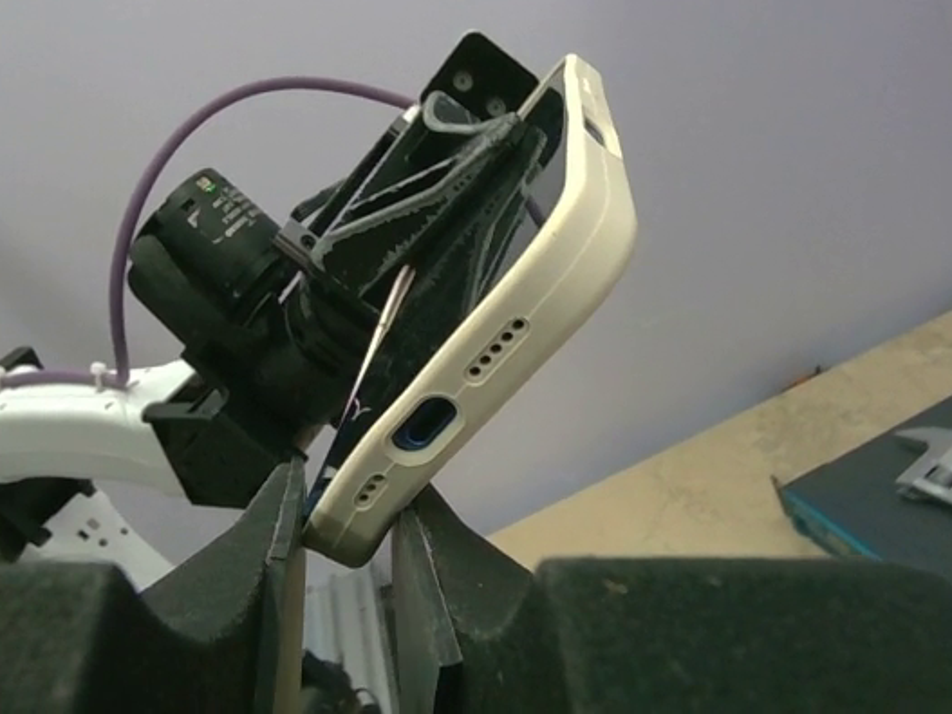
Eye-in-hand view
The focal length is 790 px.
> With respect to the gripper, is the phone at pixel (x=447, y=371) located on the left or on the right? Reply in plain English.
To grasp the phone at pixel (x=447, y=371), the jaws have to slide right.
